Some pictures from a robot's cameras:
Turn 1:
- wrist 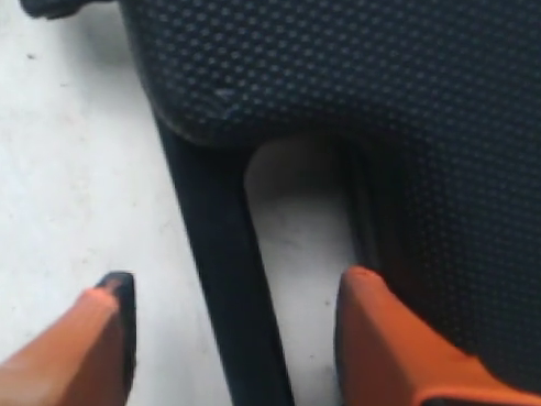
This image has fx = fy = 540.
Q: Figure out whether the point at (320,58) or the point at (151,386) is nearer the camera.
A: the point at (320,58)
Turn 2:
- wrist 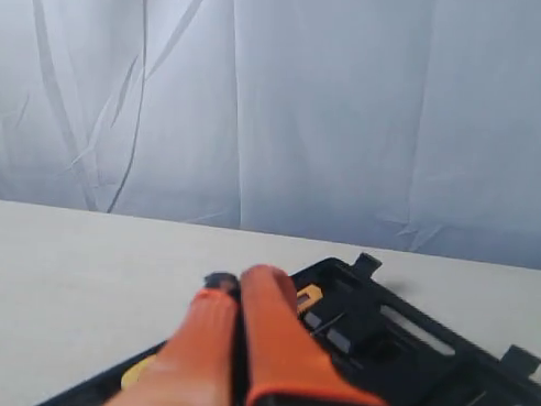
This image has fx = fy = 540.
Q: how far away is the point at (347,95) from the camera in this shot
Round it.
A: 0.69 m
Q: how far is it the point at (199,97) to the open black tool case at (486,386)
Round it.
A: 0.49 m
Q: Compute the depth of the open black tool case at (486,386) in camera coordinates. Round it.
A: 0.52 m
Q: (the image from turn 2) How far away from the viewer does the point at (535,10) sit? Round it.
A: 0.59 m
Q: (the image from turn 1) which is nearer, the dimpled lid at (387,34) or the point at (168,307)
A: the dimpled lid at (387,34)
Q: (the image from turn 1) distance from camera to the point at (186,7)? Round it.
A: 0.08 m
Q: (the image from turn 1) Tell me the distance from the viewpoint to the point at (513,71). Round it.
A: 0.10 m
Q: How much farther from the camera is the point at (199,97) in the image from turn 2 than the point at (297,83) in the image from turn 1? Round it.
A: 0.66 m
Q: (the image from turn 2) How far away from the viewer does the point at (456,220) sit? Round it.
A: 0.74 m
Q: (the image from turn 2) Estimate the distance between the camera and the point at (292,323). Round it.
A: 0.09 m
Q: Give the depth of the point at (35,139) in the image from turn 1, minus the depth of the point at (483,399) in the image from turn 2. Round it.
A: -0.37 m
